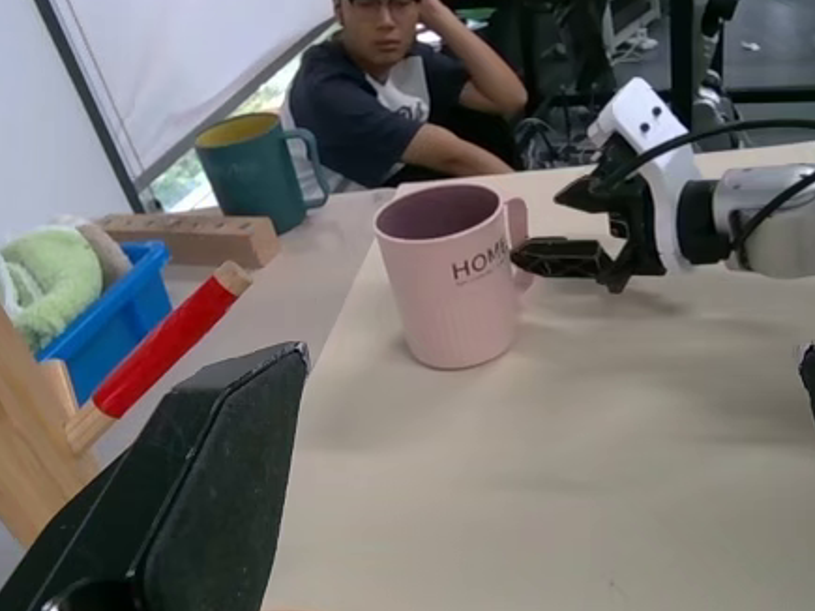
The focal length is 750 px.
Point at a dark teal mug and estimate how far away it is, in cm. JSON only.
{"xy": [242, 150], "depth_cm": 67.5}
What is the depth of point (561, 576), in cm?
33.3
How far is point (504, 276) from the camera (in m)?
0.46
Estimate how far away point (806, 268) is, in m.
0.40
